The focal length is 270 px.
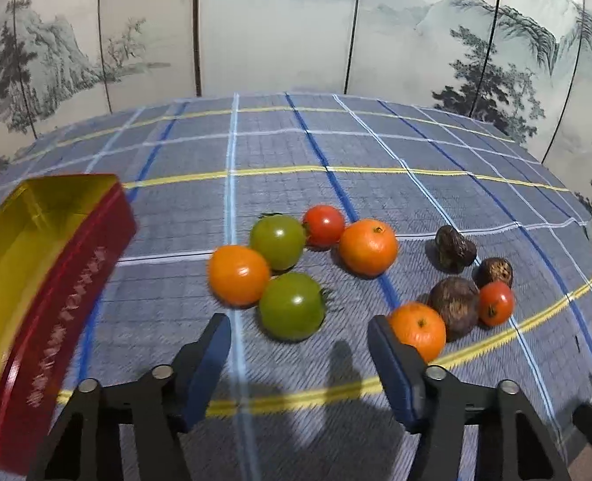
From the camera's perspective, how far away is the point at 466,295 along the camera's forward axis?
0.479 ft

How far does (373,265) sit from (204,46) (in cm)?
86.1

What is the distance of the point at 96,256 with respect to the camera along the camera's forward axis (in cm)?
15.4

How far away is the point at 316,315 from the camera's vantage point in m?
0.137

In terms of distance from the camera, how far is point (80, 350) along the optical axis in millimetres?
125

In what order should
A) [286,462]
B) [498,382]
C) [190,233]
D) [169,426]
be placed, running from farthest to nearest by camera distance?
[190,233]
[498,382]
[286,462]
[169,426]

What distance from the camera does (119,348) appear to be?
13.3 cm

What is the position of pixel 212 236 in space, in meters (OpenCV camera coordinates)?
(-0.066, -0.003, 0.206)

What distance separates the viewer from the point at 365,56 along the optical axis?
738 millimetres

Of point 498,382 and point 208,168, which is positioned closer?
point 498,382

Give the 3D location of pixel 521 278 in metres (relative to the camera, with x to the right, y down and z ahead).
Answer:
(0.218, 0.035, 0.192)

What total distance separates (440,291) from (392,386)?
3.74 inches

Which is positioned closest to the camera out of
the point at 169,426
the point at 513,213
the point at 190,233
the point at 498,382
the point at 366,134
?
the point at 169,426

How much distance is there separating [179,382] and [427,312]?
0.128 meters

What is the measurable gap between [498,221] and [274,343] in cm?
27.9

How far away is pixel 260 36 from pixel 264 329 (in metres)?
0.862

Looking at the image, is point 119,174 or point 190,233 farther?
point 119,174

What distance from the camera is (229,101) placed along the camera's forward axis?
0.472 m

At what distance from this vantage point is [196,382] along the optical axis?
0.229 ft

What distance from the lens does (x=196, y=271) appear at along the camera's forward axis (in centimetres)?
18.2

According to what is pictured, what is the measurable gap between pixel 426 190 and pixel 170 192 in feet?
0.903

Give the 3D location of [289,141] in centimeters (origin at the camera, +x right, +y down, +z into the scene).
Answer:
(-0.8, -13.0, 33.8)

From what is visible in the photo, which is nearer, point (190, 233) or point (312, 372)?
point (312, 372)
